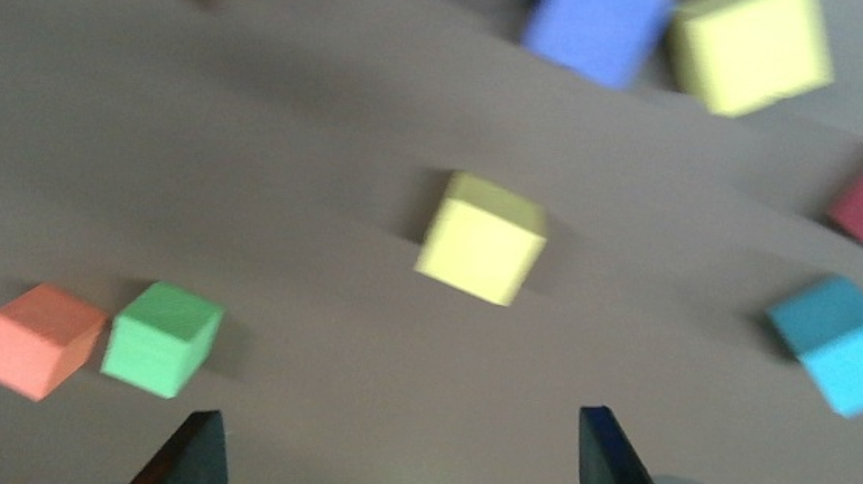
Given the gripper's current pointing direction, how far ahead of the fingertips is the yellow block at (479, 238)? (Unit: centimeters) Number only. 23.8
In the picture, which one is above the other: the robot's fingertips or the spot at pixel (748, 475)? the robot's fingertips
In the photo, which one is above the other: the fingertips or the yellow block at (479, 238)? the yellow block at (479, 238)
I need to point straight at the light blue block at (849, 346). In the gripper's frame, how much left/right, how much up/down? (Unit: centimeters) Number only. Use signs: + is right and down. (28.3, 6.5)
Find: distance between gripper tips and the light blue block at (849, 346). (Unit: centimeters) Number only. 36.7
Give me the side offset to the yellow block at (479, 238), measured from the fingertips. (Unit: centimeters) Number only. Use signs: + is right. 3.7
